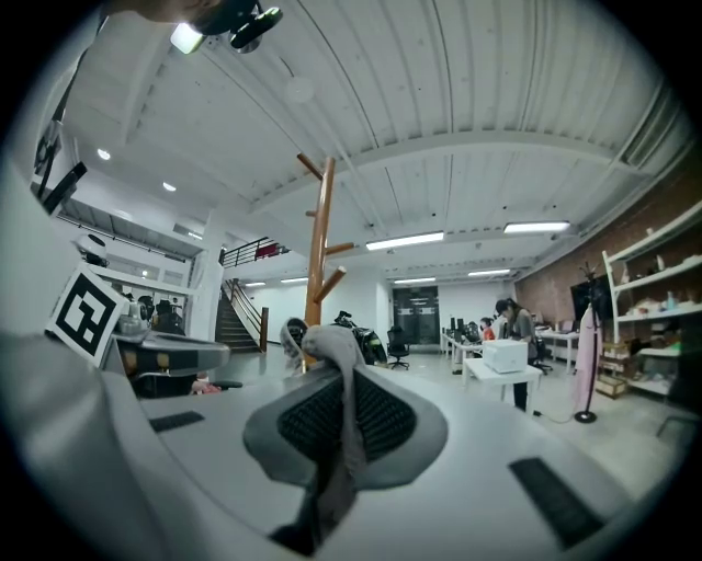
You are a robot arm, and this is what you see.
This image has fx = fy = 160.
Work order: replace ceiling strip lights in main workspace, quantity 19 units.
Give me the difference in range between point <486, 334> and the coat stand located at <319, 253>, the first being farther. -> About 226 centimeters.
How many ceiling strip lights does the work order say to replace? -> 19 units
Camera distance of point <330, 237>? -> About 320 centimeters.
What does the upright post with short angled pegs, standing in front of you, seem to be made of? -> Brown wood
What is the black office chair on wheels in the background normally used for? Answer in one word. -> Sitting
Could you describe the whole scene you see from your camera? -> You are looking through a fisheye lens across a large indoor workspace with a white ribbed ceiling and strip lights. A gripper holding a piece of greyish fabric is in front, with a peg stand just beyond it. Further back there are stairs on the left, and people, white tables and shelves on the right.
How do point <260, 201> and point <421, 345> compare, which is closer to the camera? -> Point <260, 201>.
